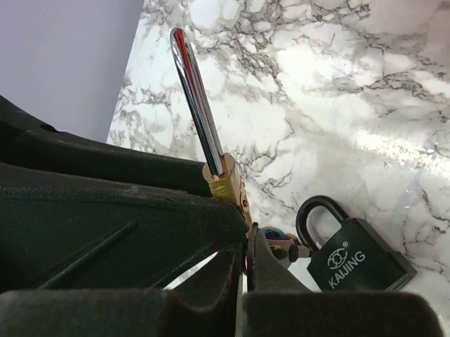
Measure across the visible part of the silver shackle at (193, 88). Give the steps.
Actual size ≈ 4.8 cm
Opposite edges: (174, 28), (221, 174)
Size in the image = √((221 - 174)² + (174 - 28)²) = 153 px
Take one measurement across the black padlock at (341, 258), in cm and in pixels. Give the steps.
Actual size ≈ 5.3 cm
Opposite edges: (317, 284), (371, 226)
Size in the image = √((371 - 317)² + (284 - 226)²) = 79 px
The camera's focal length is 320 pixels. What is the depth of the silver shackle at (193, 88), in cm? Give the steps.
Depth = focal length · actual size / size in the image = 320 · 4.8 / 153 = 10.0 cm
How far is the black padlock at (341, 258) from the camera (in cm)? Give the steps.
Depth = focal length · actual size / size in the image = 320 · 5.3 / 79 = 21.5 cm
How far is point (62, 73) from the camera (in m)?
0.511
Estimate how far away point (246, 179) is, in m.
0.308
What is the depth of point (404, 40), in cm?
21.5
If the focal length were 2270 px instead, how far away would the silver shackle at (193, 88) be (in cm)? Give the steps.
Depth = focal length · actual size / size in the image = 2270 · 4.8 / 153 = 71.2 cm
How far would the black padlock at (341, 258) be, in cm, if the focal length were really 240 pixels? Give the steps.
Depth = focal length · actual size / size in the image = 240 · 5.3 / 79 = 16.1 cm
